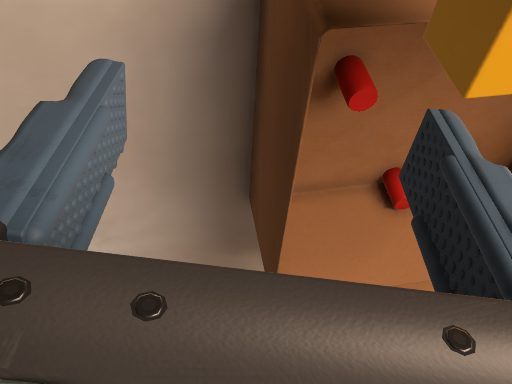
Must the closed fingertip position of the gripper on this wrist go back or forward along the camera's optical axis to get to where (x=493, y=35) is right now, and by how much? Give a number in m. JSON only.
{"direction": "forward", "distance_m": 0.040}

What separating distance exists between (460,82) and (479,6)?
0.112 ft

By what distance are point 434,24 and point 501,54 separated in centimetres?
4.6

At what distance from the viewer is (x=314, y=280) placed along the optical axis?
69 millimetres

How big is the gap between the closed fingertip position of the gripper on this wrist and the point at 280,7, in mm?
351

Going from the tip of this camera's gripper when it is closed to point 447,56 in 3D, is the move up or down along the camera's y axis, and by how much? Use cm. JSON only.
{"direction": "up", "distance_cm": 4.4}

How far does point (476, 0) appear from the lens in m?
0.20

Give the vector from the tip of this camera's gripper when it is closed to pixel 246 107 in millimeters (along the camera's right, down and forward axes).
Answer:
(-20, -106, 549)

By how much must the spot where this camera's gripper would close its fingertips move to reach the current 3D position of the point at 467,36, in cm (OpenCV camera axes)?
(9.0, -4.8, 5.6)

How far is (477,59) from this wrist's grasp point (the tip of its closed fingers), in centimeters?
11.1

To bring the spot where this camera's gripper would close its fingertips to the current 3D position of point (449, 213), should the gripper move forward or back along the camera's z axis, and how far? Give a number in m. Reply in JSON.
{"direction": "back", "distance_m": 0.028}

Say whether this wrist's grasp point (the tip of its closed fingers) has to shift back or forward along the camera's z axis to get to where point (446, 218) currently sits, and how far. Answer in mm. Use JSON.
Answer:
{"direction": "back", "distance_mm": 28}

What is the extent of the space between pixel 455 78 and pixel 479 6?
1.34 inches

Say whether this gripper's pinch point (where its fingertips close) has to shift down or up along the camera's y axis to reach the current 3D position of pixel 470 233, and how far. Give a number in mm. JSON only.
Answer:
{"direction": "down", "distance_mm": 33}

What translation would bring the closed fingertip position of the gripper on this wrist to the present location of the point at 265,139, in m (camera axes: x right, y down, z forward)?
(0.008, -0.050, 0.482)

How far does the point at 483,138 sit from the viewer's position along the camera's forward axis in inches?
34.18

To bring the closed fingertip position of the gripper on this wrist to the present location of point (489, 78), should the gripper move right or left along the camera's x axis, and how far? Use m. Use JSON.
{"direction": "right", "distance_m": 0.100}

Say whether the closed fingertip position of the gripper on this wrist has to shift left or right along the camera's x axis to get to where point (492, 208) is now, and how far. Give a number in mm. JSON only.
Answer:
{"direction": "right", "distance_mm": 50}

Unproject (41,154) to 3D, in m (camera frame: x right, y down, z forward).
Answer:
(-0.045, -0.008, 0.097)

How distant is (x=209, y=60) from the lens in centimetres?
62.1
